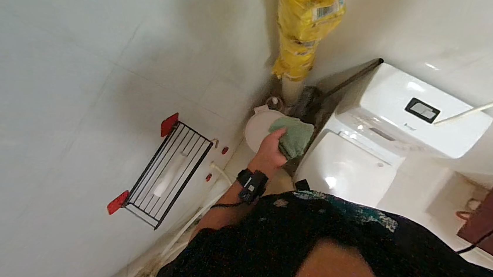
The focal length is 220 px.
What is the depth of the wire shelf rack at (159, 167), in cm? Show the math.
Edges: (196, 131), (140, 217)
True size ≈ 28.2 cm
Size in the image = √((196 − 140)² + (217 − 131)²) = 103 px
Depth = focal length × true size ÷ size in the image = 220 × 28.2 ÷ 103 = 60.2 cm
